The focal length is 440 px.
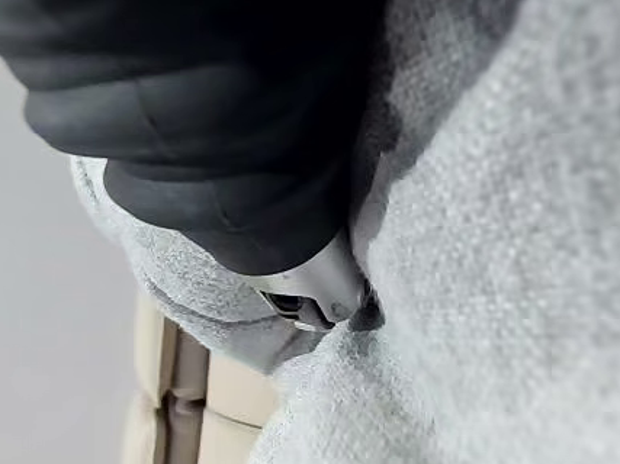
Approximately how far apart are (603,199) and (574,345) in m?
0.017

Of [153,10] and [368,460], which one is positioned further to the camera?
[368,460]

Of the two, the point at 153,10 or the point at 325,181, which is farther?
the point at 325,181

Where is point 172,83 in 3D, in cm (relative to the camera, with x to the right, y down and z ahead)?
(-1.5, -1.6, 4.9)

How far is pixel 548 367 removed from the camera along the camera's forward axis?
0.163 feet

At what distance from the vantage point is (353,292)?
8.0 cm

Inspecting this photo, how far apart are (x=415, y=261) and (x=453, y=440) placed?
2.5cm

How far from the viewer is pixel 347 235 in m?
0.073

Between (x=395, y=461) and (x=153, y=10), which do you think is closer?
(x=153, y=10)

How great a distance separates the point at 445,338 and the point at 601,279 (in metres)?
0.022

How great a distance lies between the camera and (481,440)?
0.186ft

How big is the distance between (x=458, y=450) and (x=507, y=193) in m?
0.036

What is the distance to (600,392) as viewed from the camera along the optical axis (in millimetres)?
59

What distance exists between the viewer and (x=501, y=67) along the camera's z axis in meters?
0.046

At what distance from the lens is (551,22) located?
4.2 cm

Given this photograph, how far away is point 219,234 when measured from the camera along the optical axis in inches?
2.62

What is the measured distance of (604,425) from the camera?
0.059 metres

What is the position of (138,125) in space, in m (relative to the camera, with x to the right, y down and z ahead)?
(-0.019, -0.012, 0.052)

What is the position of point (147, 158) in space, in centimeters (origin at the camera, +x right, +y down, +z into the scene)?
(-2.0, -0.9, 5.6)
